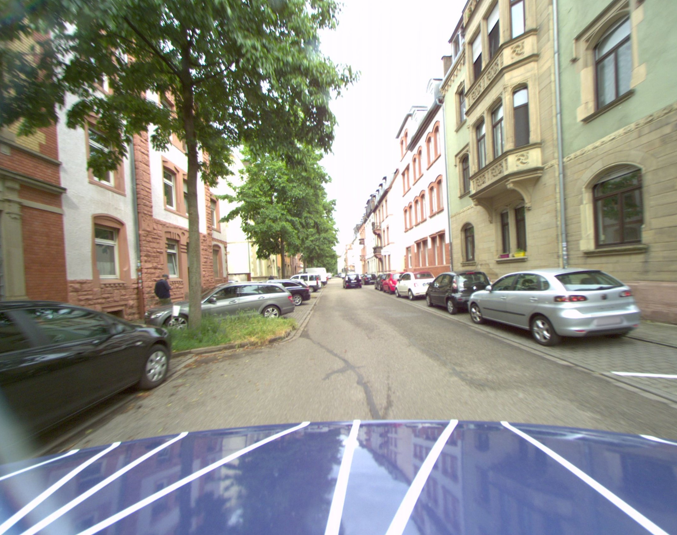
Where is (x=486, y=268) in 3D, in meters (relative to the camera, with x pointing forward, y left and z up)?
(12.64, -6.77, -0.04)

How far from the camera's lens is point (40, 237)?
8.44m

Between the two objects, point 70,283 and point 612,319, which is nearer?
point 612,319

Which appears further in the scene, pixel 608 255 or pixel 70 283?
pixel 70 283

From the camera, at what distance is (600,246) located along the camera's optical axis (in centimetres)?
745

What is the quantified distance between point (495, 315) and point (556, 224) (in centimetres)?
427

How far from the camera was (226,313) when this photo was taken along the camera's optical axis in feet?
29.9

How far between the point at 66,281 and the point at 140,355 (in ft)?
23.4

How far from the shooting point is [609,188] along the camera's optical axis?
8580mm

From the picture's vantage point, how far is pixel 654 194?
5887 millimetres

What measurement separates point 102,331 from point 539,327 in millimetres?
6942

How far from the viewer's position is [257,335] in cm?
710

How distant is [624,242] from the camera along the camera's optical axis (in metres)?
6.78

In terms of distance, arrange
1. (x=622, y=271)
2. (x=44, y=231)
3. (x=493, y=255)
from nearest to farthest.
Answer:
(x=622, y=271)
(x=44, y=231)
(x=493, y=255)

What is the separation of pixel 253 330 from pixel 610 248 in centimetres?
973

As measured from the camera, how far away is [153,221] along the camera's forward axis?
43.0 feet

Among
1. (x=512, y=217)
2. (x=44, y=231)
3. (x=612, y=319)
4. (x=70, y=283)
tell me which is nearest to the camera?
(x=612, y=319)

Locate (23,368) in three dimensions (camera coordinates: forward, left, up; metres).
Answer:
(2.80, 2.85, -0.92)

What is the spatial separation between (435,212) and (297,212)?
1111 centimetres

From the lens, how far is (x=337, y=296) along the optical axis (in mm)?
22386

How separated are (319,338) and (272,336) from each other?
1.27m

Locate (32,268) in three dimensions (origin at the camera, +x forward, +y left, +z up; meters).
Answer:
(8.17, 8.02, -0.04)
